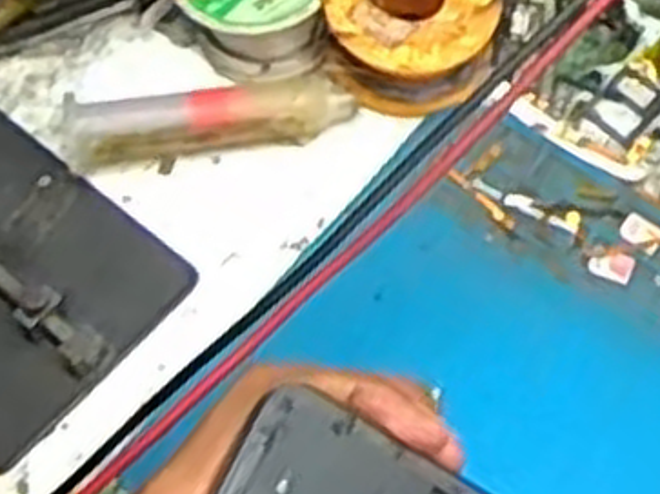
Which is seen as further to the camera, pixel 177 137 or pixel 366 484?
pixel 177 137

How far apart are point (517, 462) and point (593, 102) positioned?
4.84 inches

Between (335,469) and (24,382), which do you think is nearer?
(335,469)

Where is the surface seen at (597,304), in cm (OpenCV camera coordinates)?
(7.8, 1.7, 38.2)

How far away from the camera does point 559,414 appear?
1.206 feet

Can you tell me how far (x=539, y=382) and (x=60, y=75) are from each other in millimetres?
186

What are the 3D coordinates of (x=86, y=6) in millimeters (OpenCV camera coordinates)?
(-80, -80, 439)

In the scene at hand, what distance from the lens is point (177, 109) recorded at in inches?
15.78

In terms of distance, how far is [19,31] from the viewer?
1.426ft

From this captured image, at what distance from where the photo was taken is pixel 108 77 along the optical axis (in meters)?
0.435

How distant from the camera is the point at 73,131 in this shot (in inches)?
15.67

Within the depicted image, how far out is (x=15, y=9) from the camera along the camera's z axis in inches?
16.92

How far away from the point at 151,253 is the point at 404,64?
0.094 m

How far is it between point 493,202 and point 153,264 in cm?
10.3

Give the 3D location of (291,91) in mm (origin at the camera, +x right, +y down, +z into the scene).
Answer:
(-12, -48, 402)

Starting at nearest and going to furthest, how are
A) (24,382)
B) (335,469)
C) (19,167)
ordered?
(335,469), (24,382), (19,167)

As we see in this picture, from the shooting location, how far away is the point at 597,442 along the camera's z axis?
1.190 ft

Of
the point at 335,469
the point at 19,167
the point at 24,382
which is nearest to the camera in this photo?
the point at 335,469

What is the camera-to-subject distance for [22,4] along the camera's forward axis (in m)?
0.430

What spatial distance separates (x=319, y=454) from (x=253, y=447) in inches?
0.58

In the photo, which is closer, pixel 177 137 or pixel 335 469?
pixel 335 469

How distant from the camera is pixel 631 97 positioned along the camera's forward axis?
1.360ft
